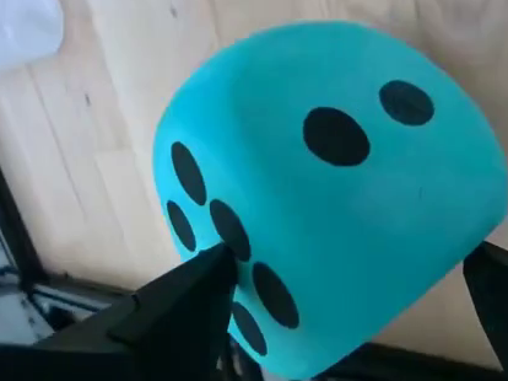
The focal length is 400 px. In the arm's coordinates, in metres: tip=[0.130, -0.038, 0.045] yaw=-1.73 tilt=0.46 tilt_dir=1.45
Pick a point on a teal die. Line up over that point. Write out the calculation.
Teal die: at (328, 187)
Going straight down, the gripper lands at: (347, 254)
Offset right in the image ≈ 0.004 m
Offset up in the image ≈ 0.028 m
Image right, in the arm's axes = (cos(yaw), sin(yaw)) = (cos(-1.73), sin(-1.73)) = (-0.159, -0.987)
Image up, in the arm's axes = (-sin(yaw), cos(yaw)) = (0.987, -0.159)
Move = offset right × image right + offset up × image up = 0.004 × (-0.159, -0.987) + 0.028 × (0.987, -0.159) = (0.027, -0.008) m
Target = tip + move = (0.130, -0.038) + (0.027, -0.008) = (0.157, -0.046) m
Distance to move = √(0.027² + (-0.008)²) = 0.028 m
Lined up before moving (within 0.02 m)? 0.028 ≥ 0.02, so no
